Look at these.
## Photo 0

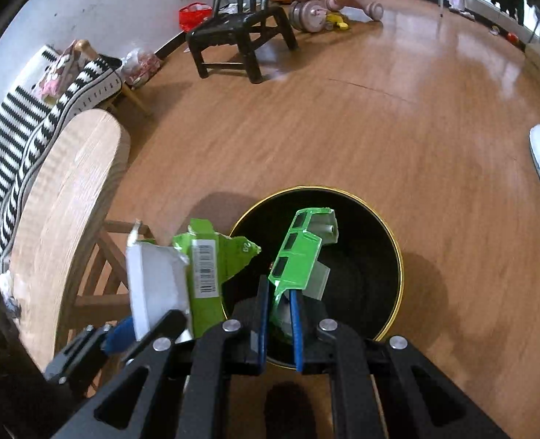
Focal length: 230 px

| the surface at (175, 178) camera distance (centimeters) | 74.4 |
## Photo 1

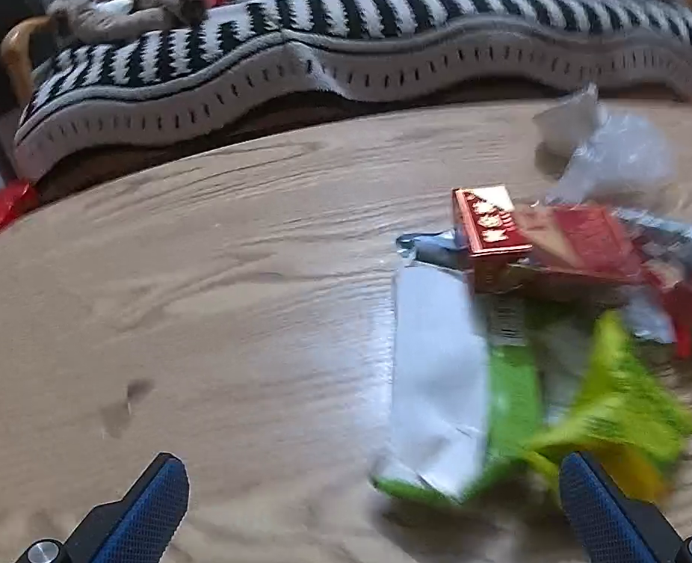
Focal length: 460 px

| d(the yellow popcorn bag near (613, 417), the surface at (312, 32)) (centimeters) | 81.4 |
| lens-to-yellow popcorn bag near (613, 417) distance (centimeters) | 14.4 |
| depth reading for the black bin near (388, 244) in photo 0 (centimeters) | 25.8 |
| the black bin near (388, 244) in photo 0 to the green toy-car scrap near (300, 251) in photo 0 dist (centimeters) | 19.5 |
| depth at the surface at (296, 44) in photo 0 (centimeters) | 85.3 |
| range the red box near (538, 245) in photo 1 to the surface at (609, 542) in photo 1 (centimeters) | 15.0 |
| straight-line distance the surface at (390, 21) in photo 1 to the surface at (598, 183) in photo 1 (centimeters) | 63.9 |
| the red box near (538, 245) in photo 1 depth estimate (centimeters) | 19.9 |
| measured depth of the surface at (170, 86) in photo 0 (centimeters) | 107.7 |
